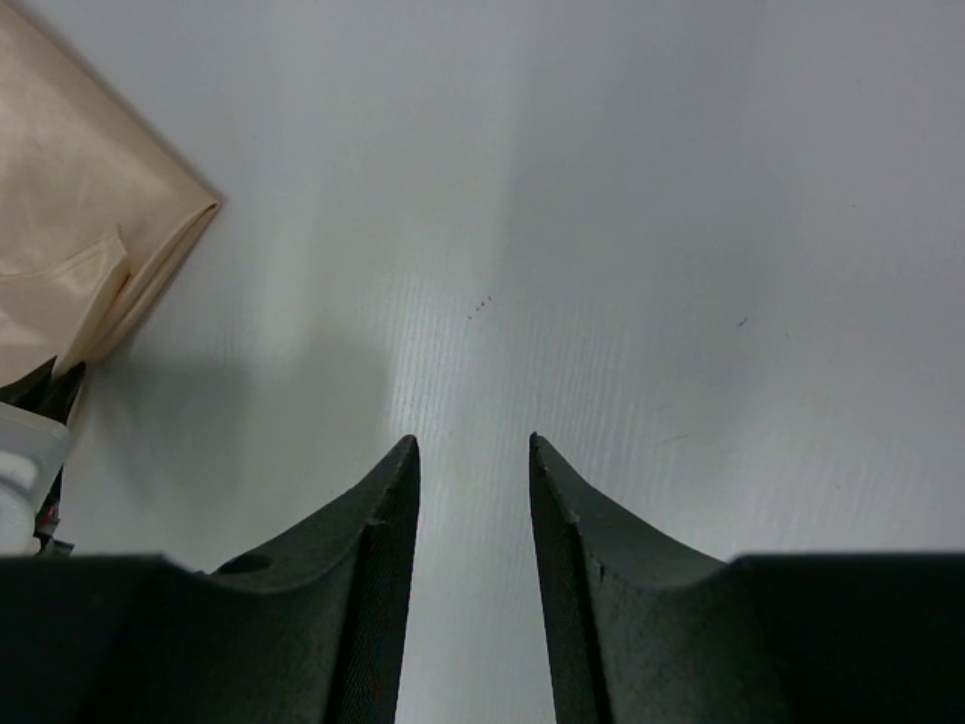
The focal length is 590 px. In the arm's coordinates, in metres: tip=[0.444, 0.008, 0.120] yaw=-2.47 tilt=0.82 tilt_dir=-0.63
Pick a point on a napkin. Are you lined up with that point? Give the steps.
Napkin: at (76, 227)
Spot straight below the gripper: (542, 391)
Gap right in the image ≈ -0.249 m
Gap up in the image ≈ 0.080 m
Image right, in the arm's axes = (cos(yaw), sin(yaw)) = (cos(-2.47), sin(-2.47)) = (-0.783, -0.622)
Image up, in the arm's axes = (-sin(yaw), cos(yaw)) = (0.622, -0.783)
Move = gap right × image right + gap up × image up = -0.249 × (-0.783, -0.622) + 0.080 × (0.622, -0.783) = (0.245, 0.092) m
New position = tip + move = (0.444, 0.008) + (0.245, 0.092) = (0.689, 0.100) m
Distance to move = √(0.245² + 0.092²) = 0.262 m
Lined up (within 0.02 m)? 0.262 ≥ 0.02, so no
